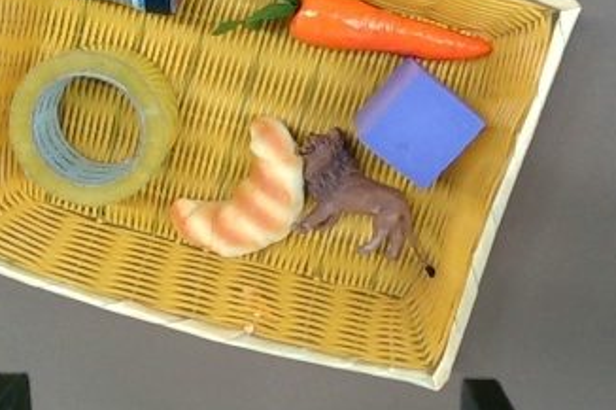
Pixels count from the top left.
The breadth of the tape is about 117mm.
